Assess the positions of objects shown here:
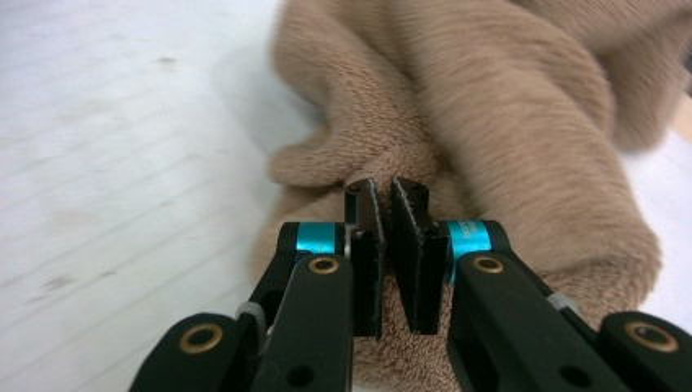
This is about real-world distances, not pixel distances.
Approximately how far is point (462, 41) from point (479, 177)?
2.36 inches

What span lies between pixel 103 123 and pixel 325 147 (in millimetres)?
141

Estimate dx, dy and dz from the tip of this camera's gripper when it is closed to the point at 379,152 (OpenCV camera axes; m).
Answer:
(0.005, -0.023, 0.028)

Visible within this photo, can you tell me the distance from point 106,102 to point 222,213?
10.6 cm

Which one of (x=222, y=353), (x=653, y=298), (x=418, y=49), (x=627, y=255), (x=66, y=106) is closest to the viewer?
(x=222, y=353)

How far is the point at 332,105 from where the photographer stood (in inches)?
5.97

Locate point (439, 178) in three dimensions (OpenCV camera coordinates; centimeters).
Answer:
(3.8, -0.7, 14.2)

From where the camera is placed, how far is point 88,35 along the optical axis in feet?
0.770

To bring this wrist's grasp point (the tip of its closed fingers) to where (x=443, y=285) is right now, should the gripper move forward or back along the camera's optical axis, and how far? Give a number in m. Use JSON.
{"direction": "back", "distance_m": 0.029}

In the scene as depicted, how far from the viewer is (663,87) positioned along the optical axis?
192mm

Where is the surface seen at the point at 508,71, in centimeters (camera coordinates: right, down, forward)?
(5.7, -4.3, 12.3)

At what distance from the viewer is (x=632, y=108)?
201 mm

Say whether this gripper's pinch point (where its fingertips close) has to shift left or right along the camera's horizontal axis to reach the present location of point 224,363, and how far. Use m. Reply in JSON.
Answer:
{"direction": "left", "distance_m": 0.026}

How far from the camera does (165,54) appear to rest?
231 millimetres

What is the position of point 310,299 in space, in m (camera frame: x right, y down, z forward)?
(-0.006, 0.018, 0.062)

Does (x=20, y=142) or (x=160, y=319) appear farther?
(x=20, y=142)

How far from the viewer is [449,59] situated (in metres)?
0.141

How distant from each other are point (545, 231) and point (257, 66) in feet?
0.654

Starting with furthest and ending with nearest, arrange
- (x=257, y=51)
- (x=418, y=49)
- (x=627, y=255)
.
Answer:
(x=257, y=51), (x=418, y=49), (x=627, y=255)

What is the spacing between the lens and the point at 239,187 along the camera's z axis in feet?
0.611

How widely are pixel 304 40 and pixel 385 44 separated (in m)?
0.036

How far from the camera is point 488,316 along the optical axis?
59mm

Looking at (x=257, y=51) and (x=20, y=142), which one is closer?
(x=20, y=142)

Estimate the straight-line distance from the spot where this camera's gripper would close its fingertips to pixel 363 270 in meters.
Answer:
0.032

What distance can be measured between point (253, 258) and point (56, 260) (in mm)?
91

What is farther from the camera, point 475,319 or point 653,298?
point 653,298

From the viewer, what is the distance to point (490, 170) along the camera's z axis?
0.370 feet
